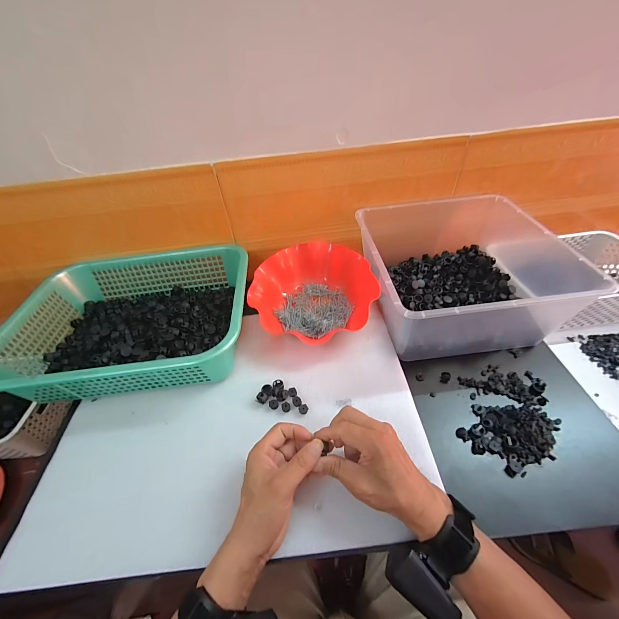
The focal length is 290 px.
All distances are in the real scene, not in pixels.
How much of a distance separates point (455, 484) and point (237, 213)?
0.559 meters

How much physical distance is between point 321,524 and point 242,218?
51.3 centimetres

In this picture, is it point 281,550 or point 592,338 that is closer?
point 281,550

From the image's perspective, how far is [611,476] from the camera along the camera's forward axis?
352mm

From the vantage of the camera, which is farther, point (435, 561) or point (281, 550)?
point (281, 550)

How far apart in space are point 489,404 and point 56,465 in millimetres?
619

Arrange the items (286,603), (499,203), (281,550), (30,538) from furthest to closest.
1. (499,203)
2. (286,603)
3. (30,538)
4. (281,550)

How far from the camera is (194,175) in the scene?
51.4cm

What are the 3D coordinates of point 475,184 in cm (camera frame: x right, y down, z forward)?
(33.8, -25.5, 59.7)

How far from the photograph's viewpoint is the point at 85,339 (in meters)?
0.545

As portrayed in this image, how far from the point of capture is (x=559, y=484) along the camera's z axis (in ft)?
1.165

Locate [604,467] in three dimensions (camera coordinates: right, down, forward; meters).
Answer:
(0.365, 0.196, 0.361)

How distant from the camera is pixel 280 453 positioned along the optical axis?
0.348 meters

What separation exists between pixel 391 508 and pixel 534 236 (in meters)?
0.512

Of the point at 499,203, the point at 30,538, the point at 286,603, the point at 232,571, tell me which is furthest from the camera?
the point at 499,203

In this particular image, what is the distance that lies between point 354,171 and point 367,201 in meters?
0.066

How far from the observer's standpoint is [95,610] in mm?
824

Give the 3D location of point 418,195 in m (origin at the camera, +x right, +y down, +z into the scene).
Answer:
(0.218, -0.227, 0.583)

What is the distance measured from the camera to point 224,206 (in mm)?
558

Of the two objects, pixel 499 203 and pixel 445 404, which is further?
pixel 499 203

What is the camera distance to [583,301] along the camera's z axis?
411 millimetres

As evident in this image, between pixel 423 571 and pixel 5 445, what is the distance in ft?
2.485

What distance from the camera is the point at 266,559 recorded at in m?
0.303
